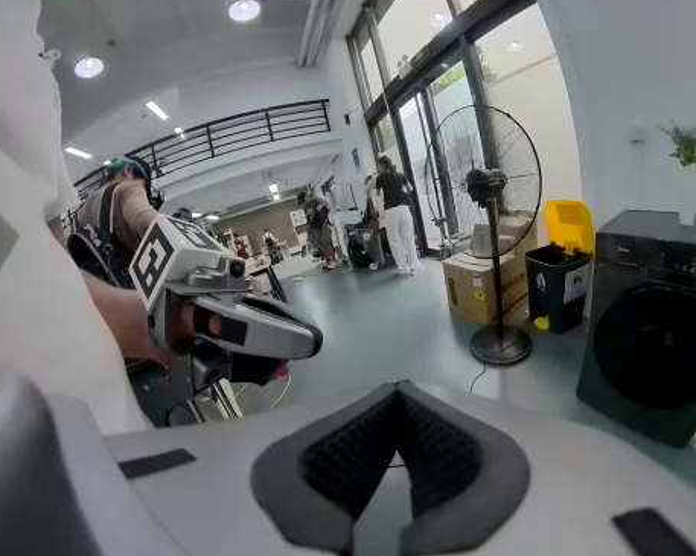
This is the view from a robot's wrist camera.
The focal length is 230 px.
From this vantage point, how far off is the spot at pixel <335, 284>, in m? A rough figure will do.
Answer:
3.86 meters
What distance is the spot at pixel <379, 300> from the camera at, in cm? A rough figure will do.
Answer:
269 centimeters
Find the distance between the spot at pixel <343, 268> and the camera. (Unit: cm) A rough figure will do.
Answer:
464 centimeters
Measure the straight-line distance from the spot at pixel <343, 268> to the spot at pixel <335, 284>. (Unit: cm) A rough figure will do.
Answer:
83 centimeters
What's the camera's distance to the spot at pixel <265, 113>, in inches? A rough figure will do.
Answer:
172 inches
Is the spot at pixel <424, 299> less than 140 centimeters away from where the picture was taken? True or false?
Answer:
False
